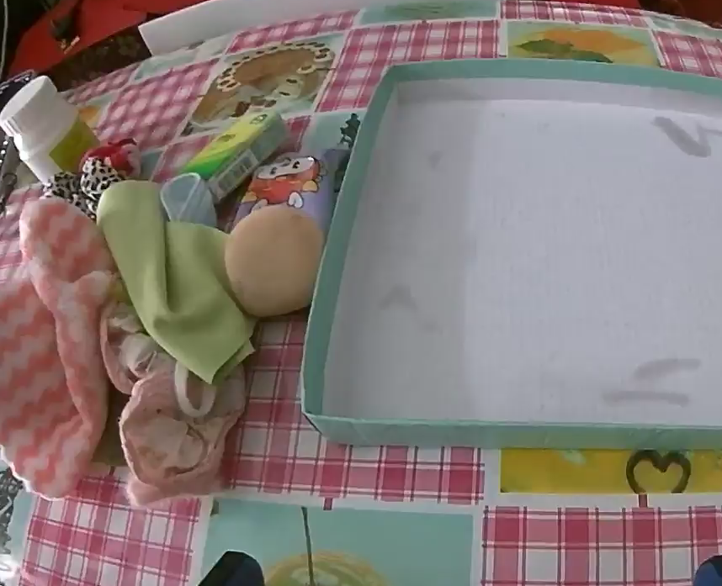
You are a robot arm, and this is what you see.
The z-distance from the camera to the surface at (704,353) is 182 mm.
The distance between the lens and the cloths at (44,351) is 226 mm.
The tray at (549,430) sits 166 mm from the camera.
